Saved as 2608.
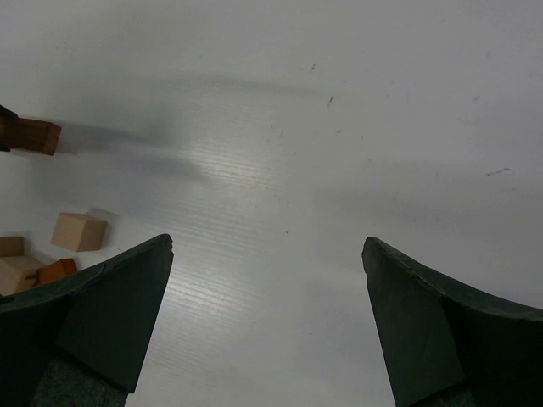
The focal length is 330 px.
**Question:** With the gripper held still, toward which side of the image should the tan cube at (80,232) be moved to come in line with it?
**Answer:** right

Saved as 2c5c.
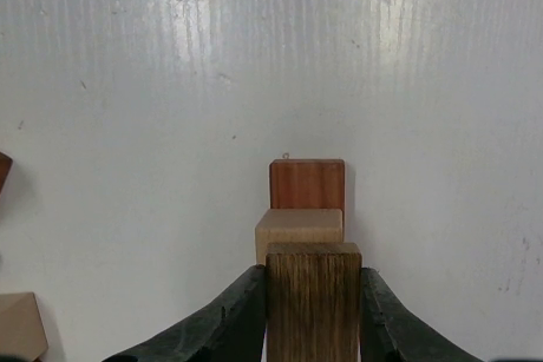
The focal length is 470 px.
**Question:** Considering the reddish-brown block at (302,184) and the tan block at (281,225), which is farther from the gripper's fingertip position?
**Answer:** the reddish-brown block

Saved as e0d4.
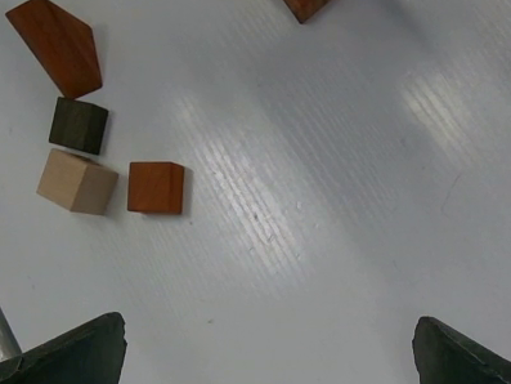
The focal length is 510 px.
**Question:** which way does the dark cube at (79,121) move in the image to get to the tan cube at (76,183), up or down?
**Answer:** down

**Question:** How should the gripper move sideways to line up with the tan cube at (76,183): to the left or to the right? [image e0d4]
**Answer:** left

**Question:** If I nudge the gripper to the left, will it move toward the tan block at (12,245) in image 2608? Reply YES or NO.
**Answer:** YES

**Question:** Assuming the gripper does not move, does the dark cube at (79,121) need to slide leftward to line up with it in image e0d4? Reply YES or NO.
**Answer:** NO

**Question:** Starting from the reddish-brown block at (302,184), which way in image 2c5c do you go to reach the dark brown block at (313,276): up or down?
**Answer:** down

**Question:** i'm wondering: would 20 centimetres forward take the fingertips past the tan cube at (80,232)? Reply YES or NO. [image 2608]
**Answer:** YES

